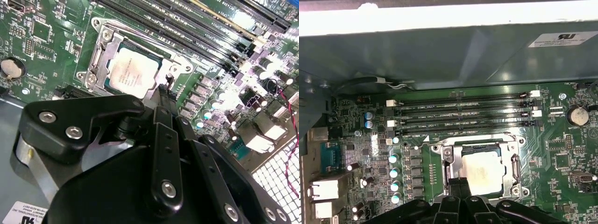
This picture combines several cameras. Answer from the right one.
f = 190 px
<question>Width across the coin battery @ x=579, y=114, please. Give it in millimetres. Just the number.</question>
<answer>24</answer>
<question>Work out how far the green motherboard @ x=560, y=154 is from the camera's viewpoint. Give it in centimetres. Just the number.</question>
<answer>20.5</answer>
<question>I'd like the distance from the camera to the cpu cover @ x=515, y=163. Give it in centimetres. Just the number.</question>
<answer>19.7</answer>
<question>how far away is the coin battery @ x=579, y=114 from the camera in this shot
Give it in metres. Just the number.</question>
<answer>0.201</answer>
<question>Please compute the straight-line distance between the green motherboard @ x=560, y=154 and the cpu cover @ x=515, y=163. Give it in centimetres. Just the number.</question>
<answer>5.6</answer>
